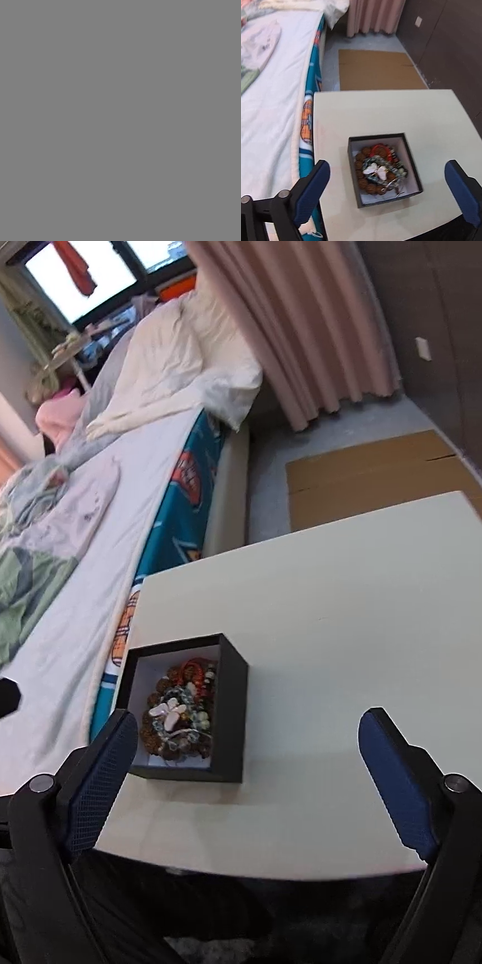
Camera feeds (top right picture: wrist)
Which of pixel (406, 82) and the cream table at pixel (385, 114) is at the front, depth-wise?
cream table at pixel (385, 114)
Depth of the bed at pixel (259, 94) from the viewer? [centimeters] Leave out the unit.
36.1
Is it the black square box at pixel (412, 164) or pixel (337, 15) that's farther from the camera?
pixel (337, 15)
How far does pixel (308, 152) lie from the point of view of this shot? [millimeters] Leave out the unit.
302
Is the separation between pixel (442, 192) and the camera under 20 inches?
yes
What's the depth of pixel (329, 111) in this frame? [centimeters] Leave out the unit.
36.1
